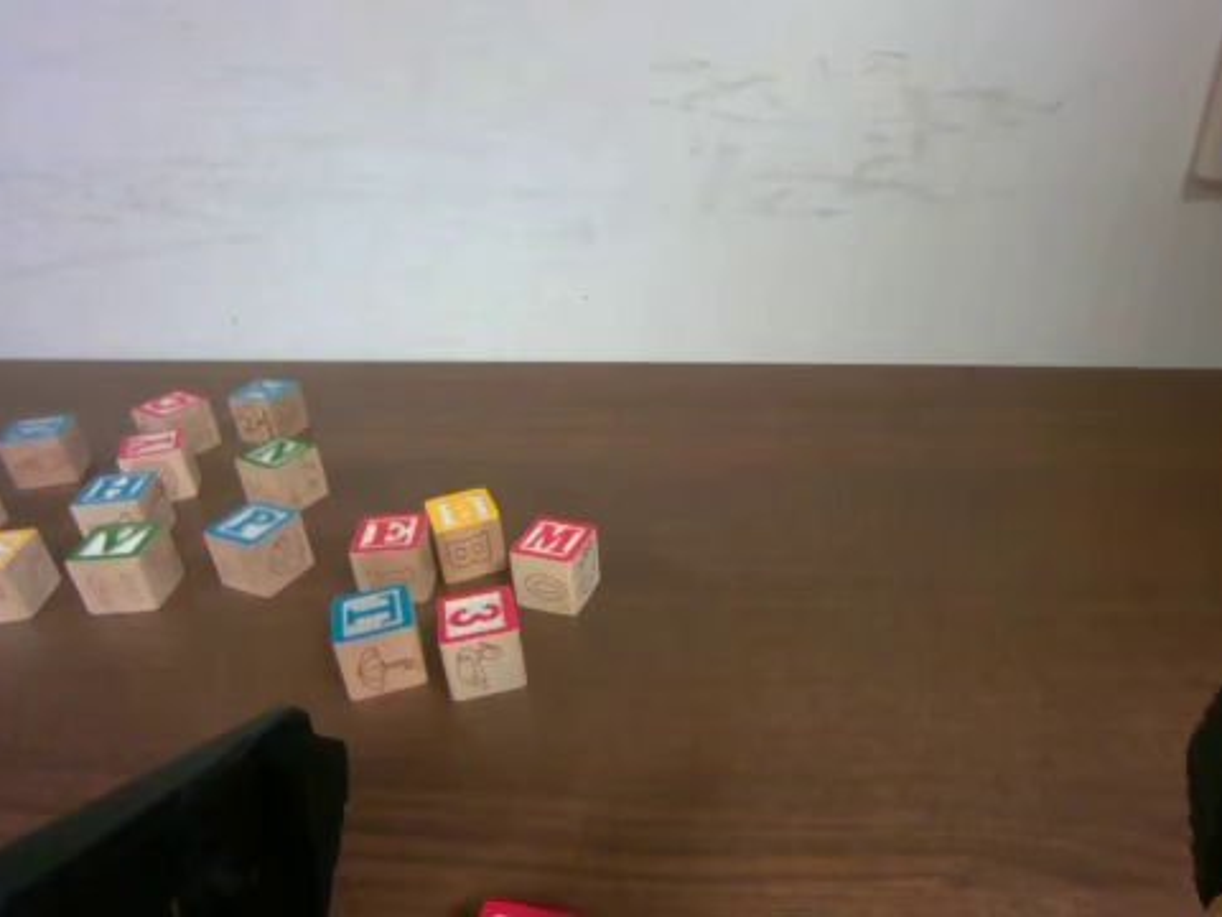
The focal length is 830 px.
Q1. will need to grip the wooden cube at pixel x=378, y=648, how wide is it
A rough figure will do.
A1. 3 centimetres or so.

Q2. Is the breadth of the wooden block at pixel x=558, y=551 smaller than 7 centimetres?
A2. Yes.

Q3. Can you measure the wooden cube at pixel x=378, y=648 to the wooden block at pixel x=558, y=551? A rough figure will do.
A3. Around 8 centimetres, point to point.

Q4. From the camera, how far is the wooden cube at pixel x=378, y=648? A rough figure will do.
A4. Roughly 32 centimetres from the viewpoint.

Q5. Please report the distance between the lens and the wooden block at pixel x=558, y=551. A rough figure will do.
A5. 37 centimetres, roughly.

